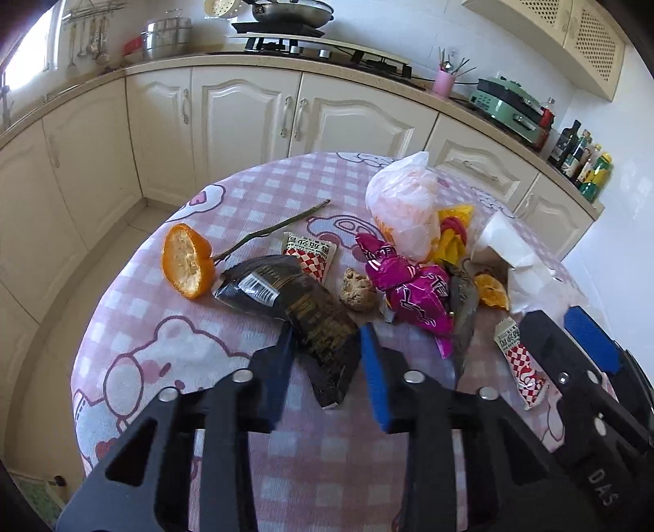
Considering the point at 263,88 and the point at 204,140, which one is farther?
the point at 204,140

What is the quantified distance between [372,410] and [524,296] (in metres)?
0.152

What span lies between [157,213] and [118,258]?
33.7cm

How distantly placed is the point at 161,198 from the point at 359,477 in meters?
1.361

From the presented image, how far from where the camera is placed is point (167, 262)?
5.09 inches

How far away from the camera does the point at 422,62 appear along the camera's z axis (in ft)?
2.717

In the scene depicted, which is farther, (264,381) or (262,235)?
(262,235)

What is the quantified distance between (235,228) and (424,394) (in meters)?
0.159

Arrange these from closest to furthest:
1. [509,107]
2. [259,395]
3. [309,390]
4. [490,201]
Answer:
[259,395] < [309,390] < [490,201] < [509,107]

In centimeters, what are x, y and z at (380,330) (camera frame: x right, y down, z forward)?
(3.2, 3.8, 14.6)

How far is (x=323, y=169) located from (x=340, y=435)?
0.780 feet

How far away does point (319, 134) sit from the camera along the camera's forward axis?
2.314 ft

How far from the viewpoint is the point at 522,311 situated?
6.59 inches

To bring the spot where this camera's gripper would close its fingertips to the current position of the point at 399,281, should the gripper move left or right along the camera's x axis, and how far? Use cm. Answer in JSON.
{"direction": "right", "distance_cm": 3.9}

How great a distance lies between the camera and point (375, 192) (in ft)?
0.490

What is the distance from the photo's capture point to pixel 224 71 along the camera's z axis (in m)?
0.576

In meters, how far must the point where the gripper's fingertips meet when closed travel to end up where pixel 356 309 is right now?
0.027

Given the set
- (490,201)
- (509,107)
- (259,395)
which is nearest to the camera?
(259,395)

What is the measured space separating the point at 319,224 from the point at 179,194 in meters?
1.110

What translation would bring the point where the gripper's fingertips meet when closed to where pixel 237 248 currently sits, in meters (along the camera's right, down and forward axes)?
(-0.058, -0.047, 0.027)

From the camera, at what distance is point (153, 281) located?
5.15 inches

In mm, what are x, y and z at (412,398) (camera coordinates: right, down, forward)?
(27, 42, 70)

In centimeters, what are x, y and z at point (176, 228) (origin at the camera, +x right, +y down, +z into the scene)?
(-8.2, -2.1, 12.0)

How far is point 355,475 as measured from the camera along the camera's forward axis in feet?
0.291

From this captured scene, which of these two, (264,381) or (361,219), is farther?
(361,219)

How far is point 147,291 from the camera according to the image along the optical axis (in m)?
0.125

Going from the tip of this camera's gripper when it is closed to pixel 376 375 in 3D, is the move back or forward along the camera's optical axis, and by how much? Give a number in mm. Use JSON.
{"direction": "back", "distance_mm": 45}
